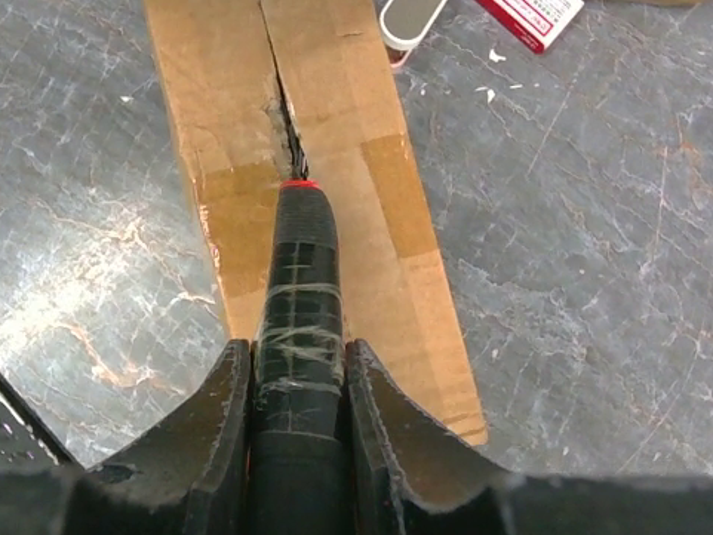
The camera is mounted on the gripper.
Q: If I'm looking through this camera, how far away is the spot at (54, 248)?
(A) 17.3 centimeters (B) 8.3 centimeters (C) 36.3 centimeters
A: C
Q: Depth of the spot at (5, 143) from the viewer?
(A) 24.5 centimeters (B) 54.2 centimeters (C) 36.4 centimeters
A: C
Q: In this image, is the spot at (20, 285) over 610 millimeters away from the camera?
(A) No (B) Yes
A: A
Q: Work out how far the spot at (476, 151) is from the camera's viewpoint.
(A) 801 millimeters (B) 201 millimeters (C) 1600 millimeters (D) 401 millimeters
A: D
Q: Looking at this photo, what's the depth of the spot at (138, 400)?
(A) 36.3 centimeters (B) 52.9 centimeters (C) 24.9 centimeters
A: A
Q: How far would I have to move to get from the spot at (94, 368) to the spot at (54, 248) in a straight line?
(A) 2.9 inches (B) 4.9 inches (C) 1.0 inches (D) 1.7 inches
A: A
